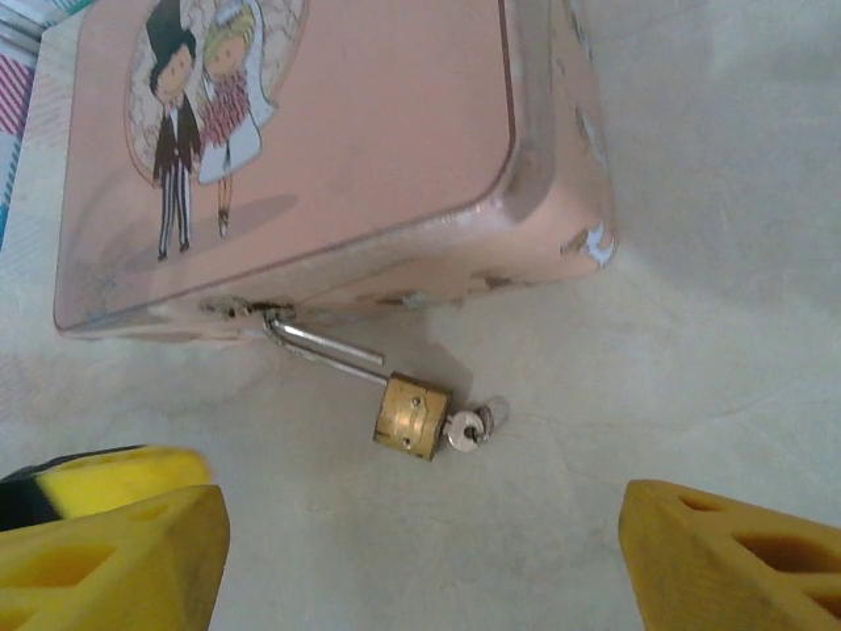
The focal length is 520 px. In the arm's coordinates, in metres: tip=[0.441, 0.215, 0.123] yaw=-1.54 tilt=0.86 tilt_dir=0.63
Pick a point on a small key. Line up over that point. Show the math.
Small key: pixel (468, 426)
Going straight down, the gripper lands at: (587, 471)
Gap right in the picture: about -0.046 m
Gap up in the picture: about 0.016 m
Picture right, in the arm's axes = (cos(yaw), sin(yaw)) = (cos(-1.54), sin(-1.54)) = (0.031, -1.000)
Picture up, in the arm's axes = (-sin(yaw), cos(yaw)) = (1.000, 0.031)
Move = gap right * picture right + gap up * picture up = -0.046 * (0.031, -1.000) + 0.016 * (1.000, 0.031) = (0.015, 0.046) m
New position = tip + move = (0.441, 0.215) + (0.015, 0.046) = (0.456, 0.261) m
Distance to move = sqrt(0.015^2 + 0.046^2) = 0.048 m
Lined up to begin with (within 0.02 m)? 0.048 >= 0.02, so no
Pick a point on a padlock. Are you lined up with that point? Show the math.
Padlock: pixel (409, 416)
Going straight down, the gripper lands at: (587, 471)
Gap right in the picture: about -0.065 m
Gap up in the picture: about 0.021 m
Picture right, in the arm's axes = (cos(yaw), sin(yaw)) = (cos(-1.54), sin(-1.54)) = (0.031, -1.000)
Picture up, in the arm's axes = (-sin(yaw), cos(yaw)) = (1.000, 0.031)
Move = gap right * picture right + gap up * picture up = -0.065 * (0.031, -1.000) + 0.021 * (1.000, 0.031) = (0.019, 0.066) m
New position = tip + move = (0.441, 0.215) + (0.019, 0.066) = (0.460, 0.281) m
Distance to move = sqrt(0.019^2 + 0.066^2) = 0.069 m
Lined up (within 0.02 m)? 0.069 >= 0.02, so no
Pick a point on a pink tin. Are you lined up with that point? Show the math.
Pink tin: pixel (304, 145)
Going straight down, the gripper lands at: (587, 471)
Gap right in the picture: about -0.052 m
Gap up in the picture: about 0.099 m
Picture right, in the arm's axes = (cos(yaw), sin(yaw)) = (cos(-1.54), sin(-1.54)) = (0.031, -1.000)
Picture up, in the arm's axes = (-sin(yaw), cos(yaw)) = (1.000, 0.031)
Move = gap right * picture right + gap up * picture up = -0.052 * (0.031, -1.000) + 0.099 * (1.000, 0.031) = (0.097, 0.055) m
New position = tip + move = (0.441, 0.215) + (0.097, 0.055) = (0.538, 0.270) m
Distance to move = sqrt(0.097^2 + 0.055^2) = 0.112 m
Lined up (within 0.02 m)? 0.112 >= 0.02, so no
